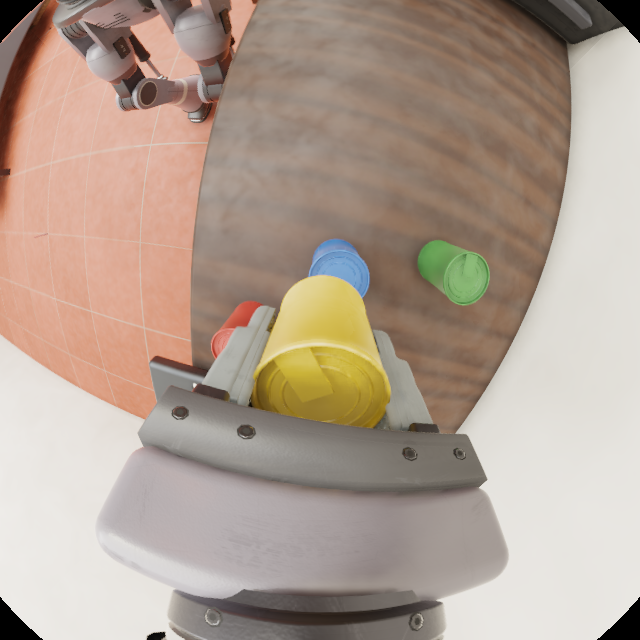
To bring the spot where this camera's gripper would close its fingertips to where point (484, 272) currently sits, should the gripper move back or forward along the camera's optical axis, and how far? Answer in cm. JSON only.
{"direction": "forward", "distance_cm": 6.8}

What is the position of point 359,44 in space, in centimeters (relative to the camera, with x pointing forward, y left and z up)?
(17.6, -4.8, 33.4)

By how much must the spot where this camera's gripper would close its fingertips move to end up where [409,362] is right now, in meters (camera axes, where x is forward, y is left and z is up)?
(0.205, -0.132, -0.052)

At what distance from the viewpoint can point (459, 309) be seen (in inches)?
12.60

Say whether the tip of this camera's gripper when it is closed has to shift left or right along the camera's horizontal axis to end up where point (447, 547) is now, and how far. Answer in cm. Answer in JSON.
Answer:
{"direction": "right", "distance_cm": 2.7}

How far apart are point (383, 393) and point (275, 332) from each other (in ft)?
0.171

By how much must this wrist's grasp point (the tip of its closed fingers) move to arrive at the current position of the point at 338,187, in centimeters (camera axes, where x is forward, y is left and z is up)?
(10.9, -2.1, 16.1)

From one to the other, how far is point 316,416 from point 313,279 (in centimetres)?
8.1

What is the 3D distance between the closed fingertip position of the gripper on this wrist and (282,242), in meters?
0.178

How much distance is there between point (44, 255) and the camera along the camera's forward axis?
3.379 feet

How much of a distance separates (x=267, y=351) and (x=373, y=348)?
0.042m

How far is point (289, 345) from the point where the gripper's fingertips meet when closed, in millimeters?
68

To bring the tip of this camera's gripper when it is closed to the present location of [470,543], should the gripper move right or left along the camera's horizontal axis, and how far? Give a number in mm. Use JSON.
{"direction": "right", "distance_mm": 34}

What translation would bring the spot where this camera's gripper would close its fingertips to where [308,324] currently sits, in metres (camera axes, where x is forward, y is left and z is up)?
(-0.055, 0.004, 0.010)

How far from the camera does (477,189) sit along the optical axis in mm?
250

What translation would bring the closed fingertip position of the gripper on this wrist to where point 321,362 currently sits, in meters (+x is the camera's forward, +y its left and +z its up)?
(-0.062, -0.001, -0.004)

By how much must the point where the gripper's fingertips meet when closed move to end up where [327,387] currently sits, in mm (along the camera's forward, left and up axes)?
(-60, -3, -14)

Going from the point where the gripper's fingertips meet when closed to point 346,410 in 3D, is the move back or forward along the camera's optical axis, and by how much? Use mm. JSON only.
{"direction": "back", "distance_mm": 51}

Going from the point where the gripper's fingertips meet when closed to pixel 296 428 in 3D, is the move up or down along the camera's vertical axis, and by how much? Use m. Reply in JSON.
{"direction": "down", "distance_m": 0.016}

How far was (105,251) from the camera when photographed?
104.7cm
